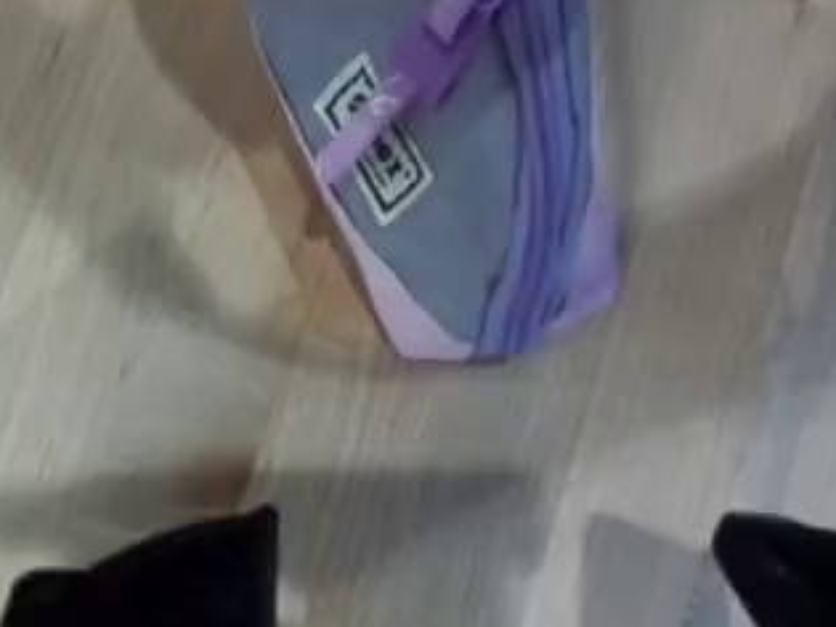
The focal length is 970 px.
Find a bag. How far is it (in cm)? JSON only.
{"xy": [428, 65], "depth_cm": 22.9}
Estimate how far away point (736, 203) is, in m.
0.305
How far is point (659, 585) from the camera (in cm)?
29.2
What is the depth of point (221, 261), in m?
0.301
